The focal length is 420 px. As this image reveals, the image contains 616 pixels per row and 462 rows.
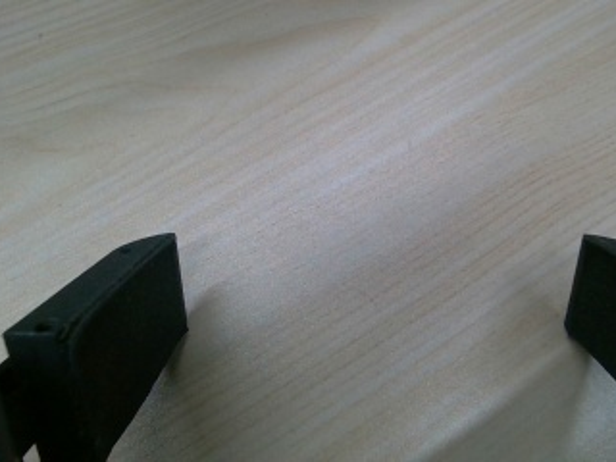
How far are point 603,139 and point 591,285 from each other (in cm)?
6.3

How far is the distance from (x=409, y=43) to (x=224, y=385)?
120 mm

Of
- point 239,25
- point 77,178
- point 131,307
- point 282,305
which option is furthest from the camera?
point 239,25

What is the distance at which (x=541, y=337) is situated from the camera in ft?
0.31

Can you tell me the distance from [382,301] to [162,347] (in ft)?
0.17

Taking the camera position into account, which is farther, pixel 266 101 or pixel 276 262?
pixel 266 101

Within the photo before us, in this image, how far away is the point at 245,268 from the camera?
108 millimetres

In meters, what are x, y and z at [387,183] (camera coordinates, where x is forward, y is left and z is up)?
(0.116, -0.022, 0.013)

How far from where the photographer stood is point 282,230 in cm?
11.2

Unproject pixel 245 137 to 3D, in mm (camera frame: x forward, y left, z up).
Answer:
(126, 18, 28)

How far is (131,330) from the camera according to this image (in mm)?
70

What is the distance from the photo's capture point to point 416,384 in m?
0.09

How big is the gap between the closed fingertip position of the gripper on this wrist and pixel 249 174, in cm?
4.2

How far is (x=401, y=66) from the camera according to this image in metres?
0.14

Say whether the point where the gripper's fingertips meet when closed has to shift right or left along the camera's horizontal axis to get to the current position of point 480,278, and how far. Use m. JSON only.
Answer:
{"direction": "right", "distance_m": 0.026}

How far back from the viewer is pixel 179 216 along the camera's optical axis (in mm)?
116

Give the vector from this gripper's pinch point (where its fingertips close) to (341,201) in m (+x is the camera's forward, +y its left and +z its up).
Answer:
(0.002, 0.008, 0.016)

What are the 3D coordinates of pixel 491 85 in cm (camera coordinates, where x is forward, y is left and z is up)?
(12.9, -5.9, 4.6)

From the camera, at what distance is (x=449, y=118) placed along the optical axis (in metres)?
0.12

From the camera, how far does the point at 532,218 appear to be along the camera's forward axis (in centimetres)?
10.8

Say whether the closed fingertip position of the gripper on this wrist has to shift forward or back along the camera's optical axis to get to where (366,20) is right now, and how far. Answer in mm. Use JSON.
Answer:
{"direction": "forward", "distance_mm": 32}

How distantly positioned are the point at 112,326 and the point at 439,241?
0.08 metres

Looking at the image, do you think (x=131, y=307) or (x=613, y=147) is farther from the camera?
(x=613, y=147)

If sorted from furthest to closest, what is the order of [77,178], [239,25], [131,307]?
1. [239,25]
2. [77,178]
3. [131,307]

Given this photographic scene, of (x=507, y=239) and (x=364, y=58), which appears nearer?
(x=507, y=239)

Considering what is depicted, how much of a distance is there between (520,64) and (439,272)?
0.08 m

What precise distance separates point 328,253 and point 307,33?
82 mm
